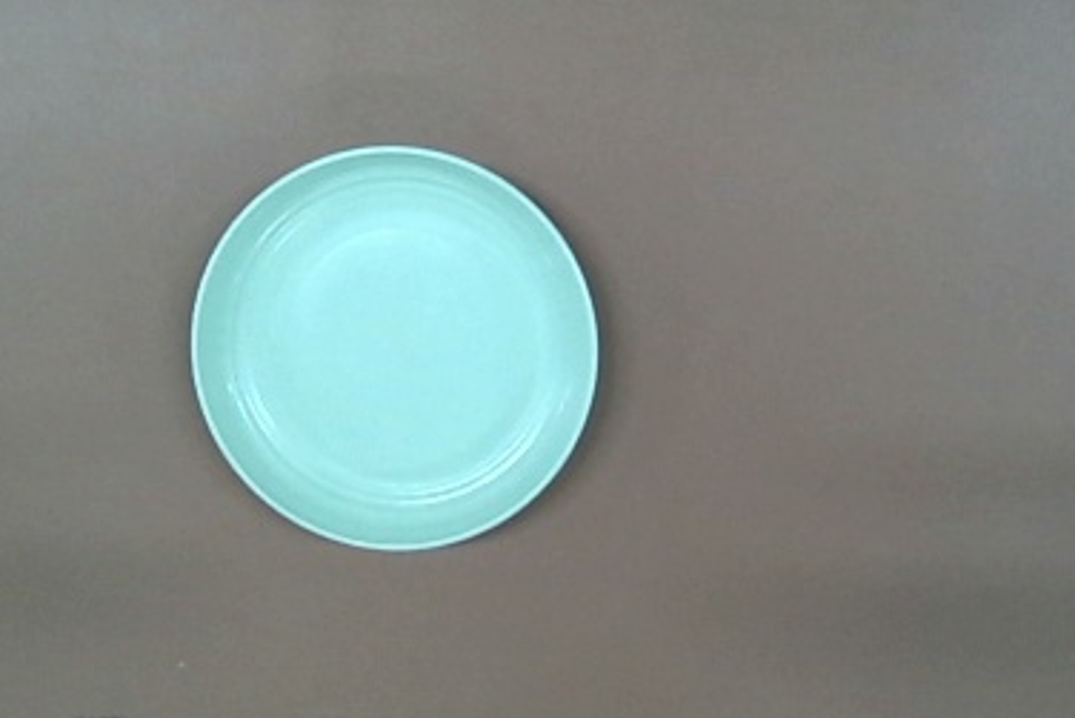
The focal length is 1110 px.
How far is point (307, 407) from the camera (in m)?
0.563
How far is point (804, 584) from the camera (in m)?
0.572
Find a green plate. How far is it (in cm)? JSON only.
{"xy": [393, 316], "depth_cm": 55.6}
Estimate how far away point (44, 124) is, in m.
0.555
